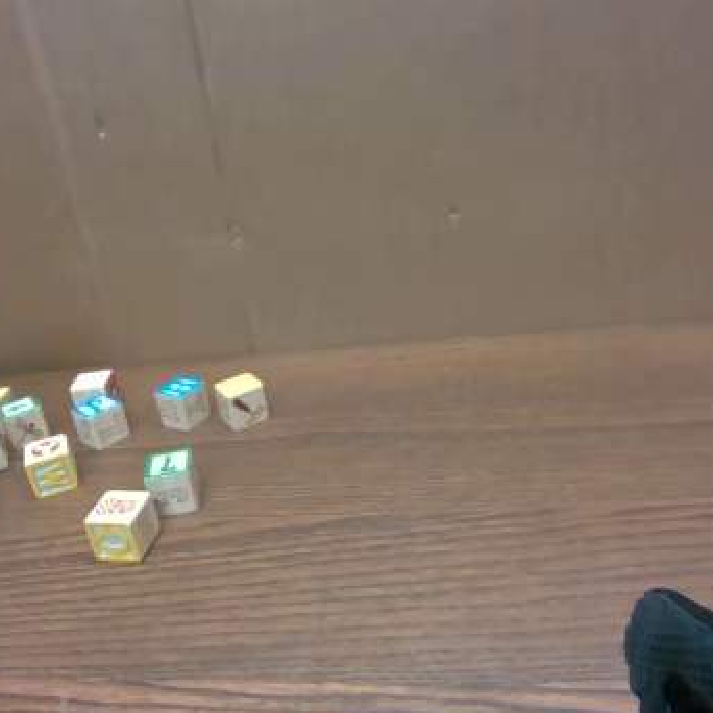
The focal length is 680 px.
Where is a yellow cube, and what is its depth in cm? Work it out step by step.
Position in the image: (48, 459)
Endpoints: (42, 438), (58, 493)
Span in the image = √((58 - 42)² + (493 - 438)²) = 57 px
Physical span ≈ 4.1 cm
Depth = focal length × physical span / span in the image = 680 × 4.1 / 57 = 48.9 cm
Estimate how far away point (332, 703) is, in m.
0.295
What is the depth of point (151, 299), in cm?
65.1
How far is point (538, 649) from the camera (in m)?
0.304
